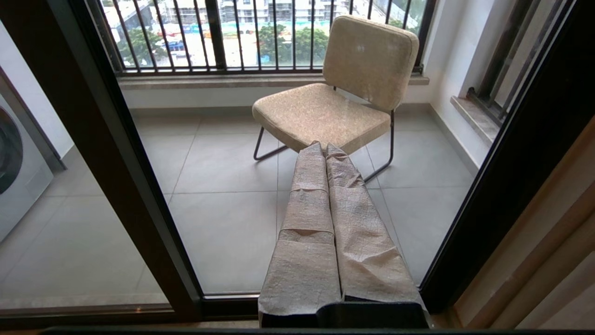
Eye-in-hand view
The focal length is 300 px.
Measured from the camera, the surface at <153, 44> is 2.042 m away.
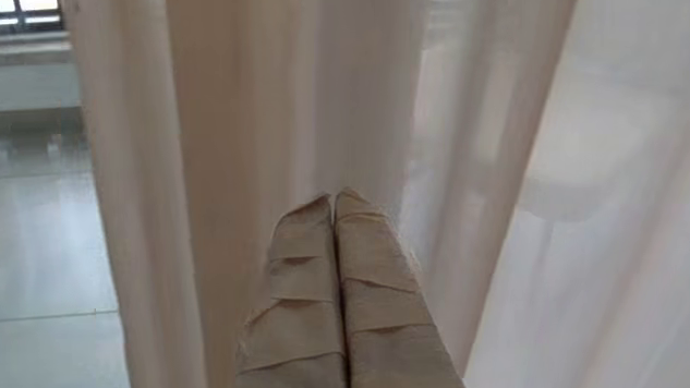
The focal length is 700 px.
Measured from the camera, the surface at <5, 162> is 2.001 m away.
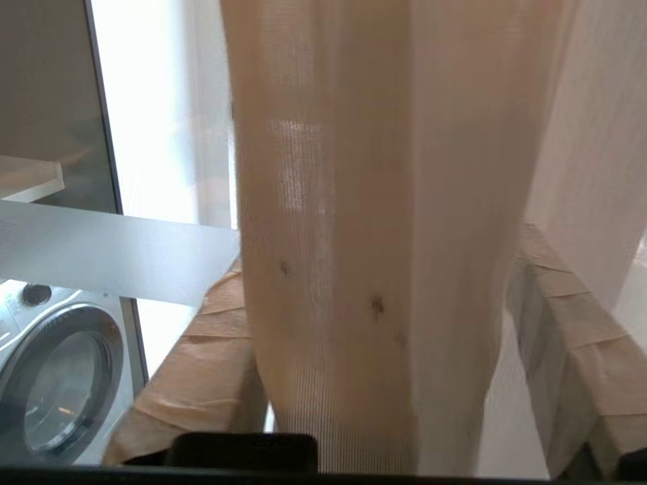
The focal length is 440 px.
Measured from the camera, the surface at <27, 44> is 1.261 m away.
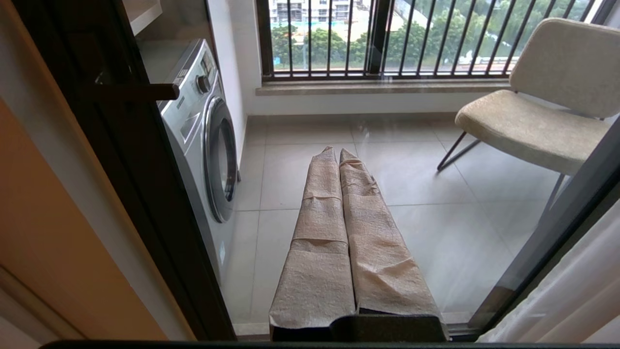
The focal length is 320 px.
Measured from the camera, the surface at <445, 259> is 1.416 m away.
